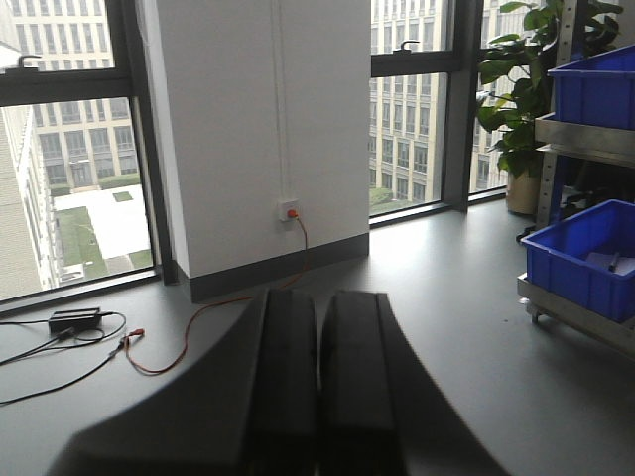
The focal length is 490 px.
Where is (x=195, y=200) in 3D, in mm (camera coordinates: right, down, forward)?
(-436, -67, 1934)

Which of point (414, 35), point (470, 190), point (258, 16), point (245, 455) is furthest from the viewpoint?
point (470, 190)

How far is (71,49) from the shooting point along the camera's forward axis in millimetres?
1858

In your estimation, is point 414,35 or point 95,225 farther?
point 414,35

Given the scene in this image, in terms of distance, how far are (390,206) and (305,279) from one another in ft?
2.937

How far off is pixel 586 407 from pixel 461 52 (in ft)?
6.358

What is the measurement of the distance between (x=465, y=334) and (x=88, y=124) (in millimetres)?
1644

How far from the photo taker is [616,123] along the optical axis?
4.464ft

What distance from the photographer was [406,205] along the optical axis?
2920mm

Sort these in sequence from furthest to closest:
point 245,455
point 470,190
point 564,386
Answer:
point 470,190 > point 564,386 > point 245,455

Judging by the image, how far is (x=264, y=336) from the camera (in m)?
0.090

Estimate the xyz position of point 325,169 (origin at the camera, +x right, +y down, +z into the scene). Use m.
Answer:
(0.086, -0.218, 2.196)

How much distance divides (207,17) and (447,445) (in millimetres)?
1904

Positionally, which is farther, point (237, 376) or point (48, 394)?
point (48, 394)

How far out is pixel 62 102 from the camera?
6.154 feet

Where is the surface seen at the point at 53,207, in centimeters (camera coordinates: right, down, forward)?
(-101.3, -4.0, 197.7)

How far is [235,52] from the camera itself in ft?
6.098

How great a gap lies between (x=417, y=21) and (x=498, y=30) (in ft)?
2.178

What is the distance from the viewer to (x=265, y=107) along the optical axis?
1.975 meters

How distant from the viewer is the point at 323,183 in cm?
221.1

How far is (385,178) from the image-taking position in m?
2.790

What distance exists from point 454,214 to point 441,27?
1051mm

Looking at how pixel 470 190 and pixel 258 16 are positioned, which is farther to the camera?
pixel 470 190
